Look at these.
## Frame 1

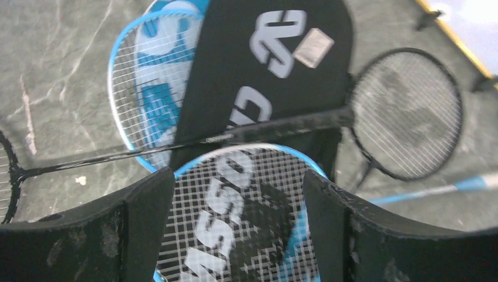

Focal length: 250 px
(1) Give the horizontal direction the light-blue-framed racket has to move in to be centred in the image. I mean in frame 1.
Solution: right
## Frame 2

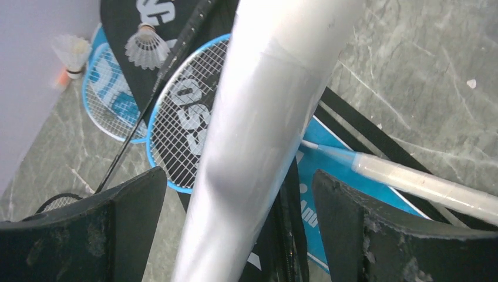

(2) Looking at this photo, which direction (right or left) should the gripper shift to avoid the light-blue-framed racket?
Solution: right
